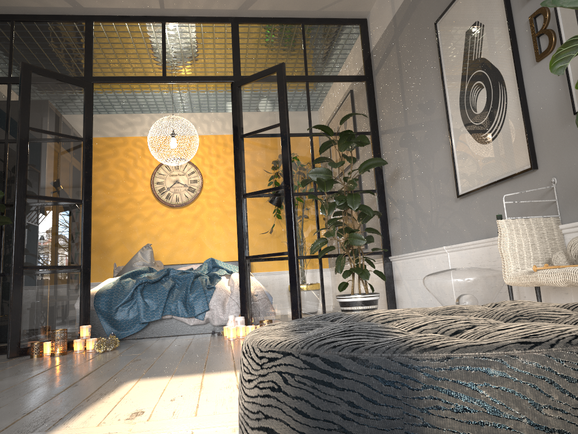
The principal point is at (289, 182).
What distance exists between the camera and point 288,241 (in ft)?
13.5

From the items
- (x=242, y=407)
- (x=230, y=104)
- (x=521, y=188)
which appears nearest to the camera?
(x=242, y=407)

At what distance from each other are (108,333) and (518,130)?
383 centimetres

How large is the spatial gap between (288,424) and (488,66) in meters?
2.66

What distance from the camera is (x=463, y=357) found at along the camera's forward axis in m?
0.52

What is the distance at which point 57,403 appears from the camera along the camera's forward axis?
6.59 feet

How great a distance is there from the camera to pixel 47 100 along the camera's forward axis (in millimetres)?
4184

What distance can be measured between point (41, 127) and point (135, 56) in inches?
43.6

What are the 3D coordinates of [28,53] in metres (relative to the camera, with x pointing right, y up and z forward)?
(-2.37, 1.17, 4.55)

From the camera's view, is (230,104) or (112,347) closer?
(112,347)

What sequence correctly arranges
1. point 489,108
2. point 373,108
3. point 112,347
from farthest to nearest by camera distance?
point 373,108 → point 112,347 → point 489,108

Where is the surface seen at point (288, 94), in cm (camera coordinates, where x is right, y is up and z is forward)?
(-1, 85, 480)

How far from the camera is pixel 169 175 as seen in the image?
280 inches

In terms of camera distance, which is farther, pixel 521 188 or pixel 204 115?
pixel 204 115

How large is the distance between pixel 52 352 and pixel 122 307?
0.89 meters

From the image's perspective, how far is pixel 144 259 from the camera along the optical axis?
19.7 feet

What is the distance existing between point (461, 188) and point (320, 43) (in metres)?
2.40

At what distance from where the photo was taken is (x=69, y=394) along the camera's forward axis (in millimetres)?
2197

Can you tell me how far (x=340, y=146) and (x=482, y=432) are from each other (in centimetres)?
362

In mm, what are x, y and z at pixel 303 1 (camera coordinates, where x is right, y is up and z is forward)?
(136, 1702, 4704)

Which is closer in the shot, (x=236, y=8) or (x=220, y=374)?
(x=220, y=374)

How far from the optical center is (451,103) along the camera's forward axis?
328cm

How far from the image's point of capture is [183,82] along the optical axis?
4689 millimetres
